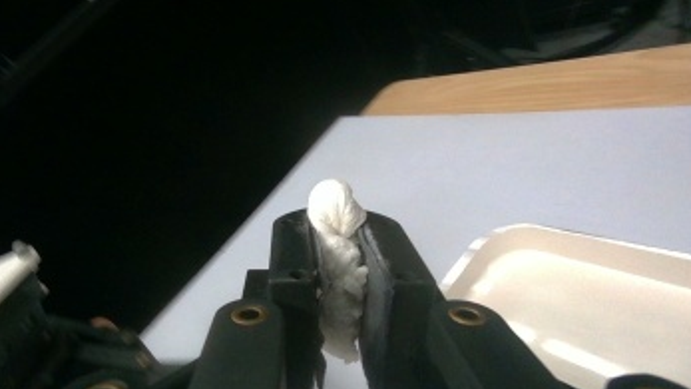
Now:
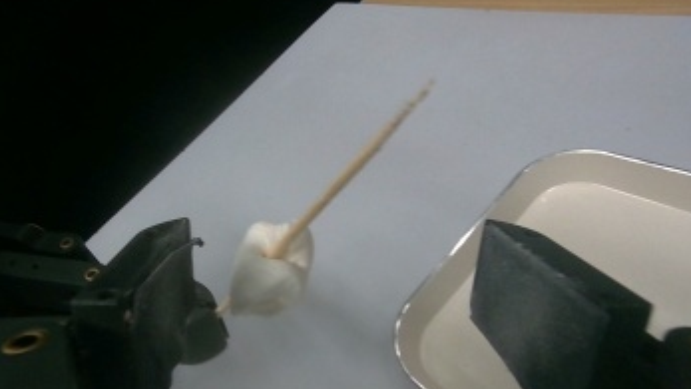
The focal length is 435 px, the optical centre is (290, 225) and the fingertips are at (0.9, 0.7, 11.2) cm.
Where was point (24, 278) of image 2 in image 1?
[100, 364]
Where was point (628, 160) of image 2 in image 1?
[551, 230]
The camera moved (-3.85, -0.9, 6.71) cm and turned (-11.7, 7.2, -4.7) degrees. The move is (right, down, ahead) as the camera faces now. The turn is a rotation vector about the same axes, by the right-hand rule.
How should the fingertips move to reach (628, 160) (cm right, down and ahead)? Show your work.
In image 1: (551, 230)
Lens distortion: small
With the camera's turn undone = (551, 230) rotated by (11.7, -7.2, 4.7) degrees = (487, 161)
Shift in x = 487 − 628 = -141 px
Pixels from centre = 487 − 290 = 197 px
Depth = (focal length × move right − pixels from centre × move ahead) ÷ shift = (435 × (-3.85) − 197 × 6.71) ÷ (-141) = (-1674.75 − 1321.87) ÷ (-141) = -2996.62 ÷ (-141) = 21.3 cm
Right of the camera ≈ 16.8 cm
Down from the camera ≈ -3.2 cm
Offset = (right, down, depth) − fingertips = (16.8, -3.2, 21.3) − (0.9, 0.7, 11.2) = (15.9, -3.9, 10.1) cm
Between the fingers? no
